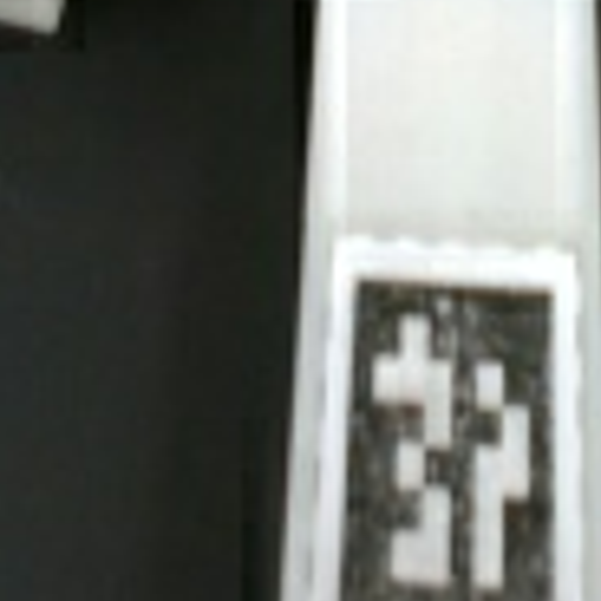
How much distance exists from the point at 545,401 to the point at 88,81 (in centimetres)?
7.7

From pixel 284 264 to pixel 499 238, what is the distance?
0.137 ft

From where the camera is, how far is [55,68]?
14.9 cm

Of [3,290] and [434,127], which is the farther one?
[3,290]

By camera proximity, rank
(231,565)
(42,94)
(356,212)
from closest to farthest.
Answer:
(356,212)
(231,565)
(42,94)

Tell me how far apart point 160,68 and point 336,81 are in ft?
0.15

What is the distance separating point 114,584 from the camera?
128 millimetres

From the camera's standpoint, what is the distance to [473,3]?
0.11 metres

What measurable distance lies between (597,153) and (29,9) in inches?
3.28

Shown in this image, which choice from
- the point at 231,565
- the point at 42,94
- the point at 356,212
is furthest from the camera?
the point at 42,94

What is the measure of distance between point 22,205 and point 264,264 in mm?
33

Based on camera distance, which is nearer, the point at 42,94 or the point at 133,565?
the point at 133,565

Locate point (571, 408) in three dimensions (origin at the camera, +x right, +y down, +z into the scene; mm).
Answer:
(25, 6, 95)

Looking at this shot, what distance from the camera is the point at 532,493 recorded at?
0.09 meters

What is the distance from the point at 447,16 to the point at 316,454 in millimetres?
31

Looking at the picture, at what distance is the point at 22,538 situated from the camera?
0.429 feet

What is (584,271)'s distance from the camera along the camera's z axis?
0.10 m

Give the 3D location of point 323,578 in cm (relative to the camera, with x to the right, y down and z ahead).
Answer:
(0.2, 1.4, 9.4)

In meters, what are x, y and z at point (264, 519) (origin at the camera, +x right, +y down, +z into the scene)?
(-0.004, 0.015, 0.128)

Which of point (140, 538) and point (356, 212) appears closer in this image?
point (356, 212)

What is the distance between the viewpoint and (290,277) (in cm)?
13.6

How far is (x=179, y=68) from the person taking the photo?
0.15 metres

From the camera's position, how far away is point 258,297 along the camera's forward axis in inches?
5.35
